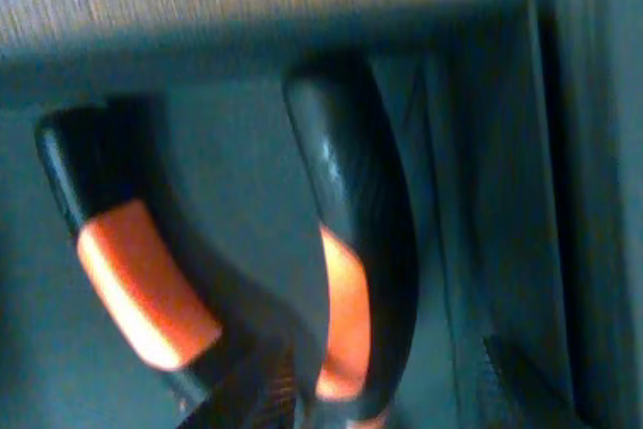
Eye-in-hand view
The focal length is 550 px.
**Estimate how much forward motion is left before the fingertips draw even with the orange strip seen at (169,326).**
3.3 centimetres

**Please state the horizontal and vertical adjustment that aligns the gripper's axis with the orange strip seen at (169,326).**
left 5.3 centimetres / down 2.1 centimetres

